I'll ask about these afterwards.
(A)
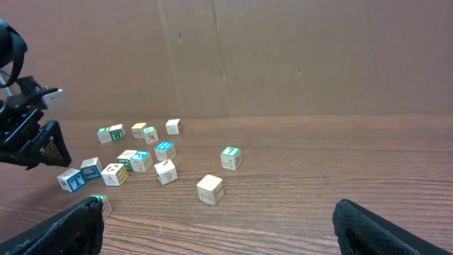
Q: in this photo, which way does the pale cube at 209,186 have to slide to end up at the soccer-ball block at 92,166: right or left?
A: left
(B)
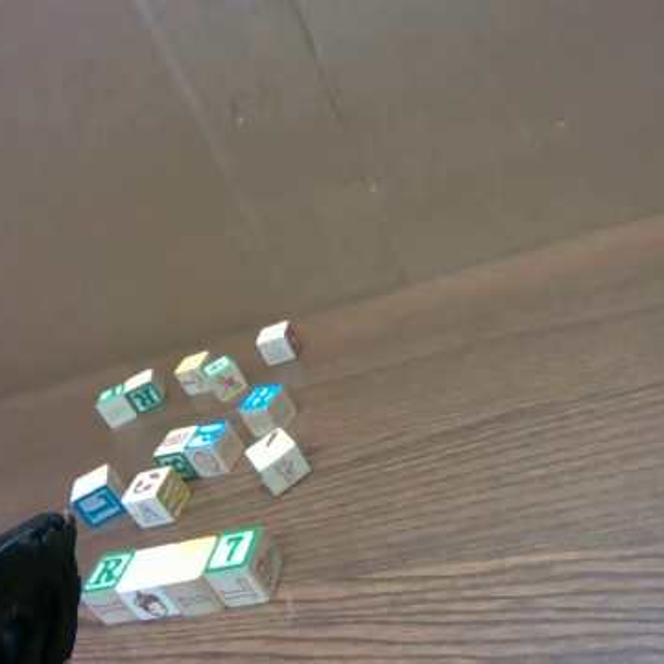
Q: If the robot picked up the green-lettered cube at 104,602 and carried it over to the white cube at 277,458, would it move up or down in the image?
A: up
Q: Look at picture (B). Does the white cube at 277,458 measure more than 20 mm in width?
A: yes
